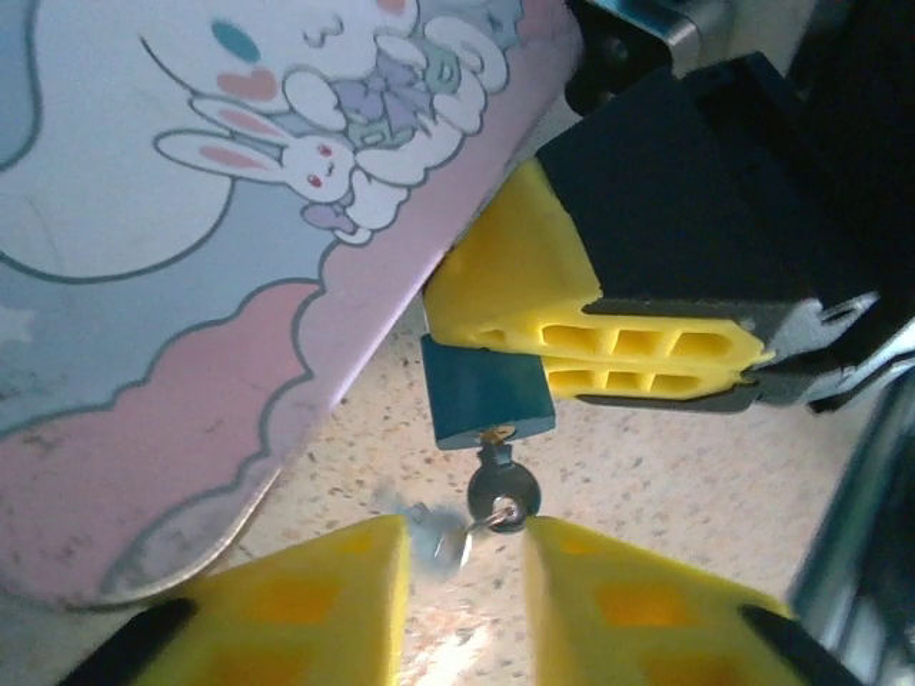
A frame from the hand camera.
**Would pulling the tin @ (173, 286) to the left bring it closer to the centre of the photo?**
no

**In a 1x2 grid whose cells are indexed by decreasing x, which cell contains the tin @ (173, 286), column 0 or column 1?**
column 1

